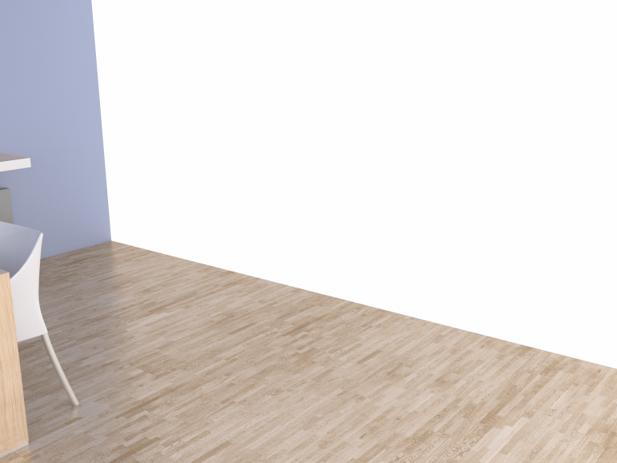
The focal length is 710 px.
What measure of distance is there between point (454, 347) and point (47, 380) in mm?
2014

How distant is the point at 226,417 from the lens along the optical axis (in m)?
3.05

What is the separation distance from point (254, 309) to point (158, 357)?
30.8 inches

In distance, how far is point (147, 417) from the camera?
3071 mm

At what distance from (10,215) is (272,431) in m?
3.05

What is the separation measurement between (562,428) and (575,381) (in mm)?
454

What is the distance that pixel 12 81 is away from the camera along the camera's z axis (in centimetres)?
501

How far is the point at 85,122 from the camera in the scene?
5509mm

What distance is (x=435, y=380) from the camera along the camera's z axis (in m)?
3.33

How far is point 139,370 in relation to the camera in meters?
3.51

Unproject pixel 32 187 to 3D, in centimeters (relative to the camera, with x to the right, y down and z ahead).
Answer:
(-203, -32, 526)

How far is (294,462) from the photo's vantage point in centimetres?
272

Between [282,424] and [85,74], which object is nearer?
[282,424]

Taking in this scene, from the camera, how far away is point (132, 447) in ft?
9.35

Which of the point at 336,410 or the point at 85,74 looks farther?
the point at 85,74

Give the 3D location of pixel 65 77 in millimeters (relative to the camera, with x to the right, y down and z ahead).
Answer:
(-1822, -1155, 5321)

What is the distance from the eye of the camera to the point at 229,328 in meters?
4.00

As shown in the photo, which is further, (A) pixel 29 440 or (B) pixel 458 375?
(B) pixel 458 375

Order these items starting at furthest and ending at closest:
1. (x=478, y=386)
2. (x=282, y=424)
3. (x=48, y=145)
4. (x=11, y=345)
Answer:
(x=48, y=145), (x=478, y=386), (x=282, y=424), (x=11, y=345)

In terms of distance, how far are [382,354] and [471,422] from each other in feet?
2.45

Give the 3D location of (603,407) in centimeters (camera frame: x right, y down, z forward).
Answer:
(127, 75, 305)

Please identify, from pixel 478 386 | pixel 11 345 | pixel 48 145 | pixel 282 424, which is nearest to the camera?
pixel 11 345

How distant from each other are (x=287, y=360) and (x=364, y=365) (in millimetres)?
388
